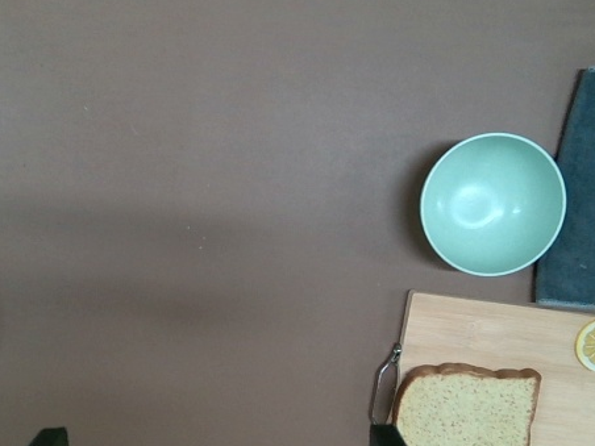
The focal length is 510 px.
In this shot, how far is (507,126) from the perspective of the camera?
21.12 inches

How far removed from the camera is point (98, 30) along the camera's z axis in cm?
51.1

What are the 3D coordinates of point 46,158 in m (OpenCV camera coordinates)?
(-0.265, -0.068, 0.520)

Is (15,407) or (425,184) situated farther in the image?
(15,407)

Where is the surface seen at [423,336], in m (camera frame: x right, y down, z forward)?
(0.131, 0.120, 0.543)

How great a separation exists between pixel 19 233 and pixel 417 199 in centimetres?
42.6

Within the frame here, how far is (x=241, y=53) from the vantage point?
0.519m

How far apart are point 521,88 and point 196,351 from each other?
431 millimetres

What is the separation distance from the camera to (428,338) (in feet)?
1.784

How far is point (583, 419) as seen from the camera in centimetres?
55.7

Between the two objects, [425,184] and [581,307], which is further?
[581,307]

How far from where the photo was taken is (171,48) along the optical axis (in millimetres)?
516

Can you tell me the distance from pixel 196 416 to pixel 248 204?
9.55 inches

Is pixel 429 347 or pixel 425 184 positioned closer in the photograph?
pixel 425 184

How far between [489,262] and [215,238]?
0.275m

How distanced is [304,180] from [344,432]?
0.279m

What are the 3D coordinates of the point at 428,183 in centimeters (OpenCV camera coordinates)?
(12.5, -3.7, 50.4)

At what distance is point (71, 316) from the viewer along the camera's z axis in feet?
1.755

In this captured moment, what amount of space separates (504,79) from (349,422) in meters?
0.393

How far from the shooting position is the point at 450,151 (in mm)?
486

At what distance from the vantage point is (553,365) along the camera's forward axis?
1.807 ft
